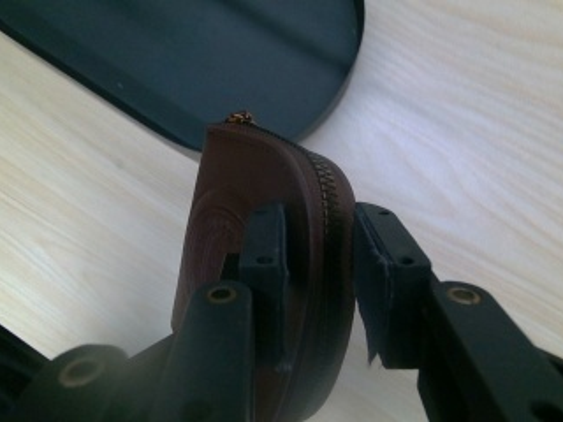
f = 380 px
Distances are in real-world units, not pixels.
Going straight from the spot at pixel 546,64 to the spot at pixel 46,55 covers 32.1 cm.
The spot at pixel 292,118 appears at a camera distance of 24.3 cm.
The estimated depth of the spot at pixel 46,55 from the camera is 26.3 cm.
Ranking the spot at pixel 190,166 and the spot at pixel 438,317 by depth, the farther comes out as the spot at pixel 190,166.
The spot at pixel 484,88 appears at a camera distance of 22.8 cm.
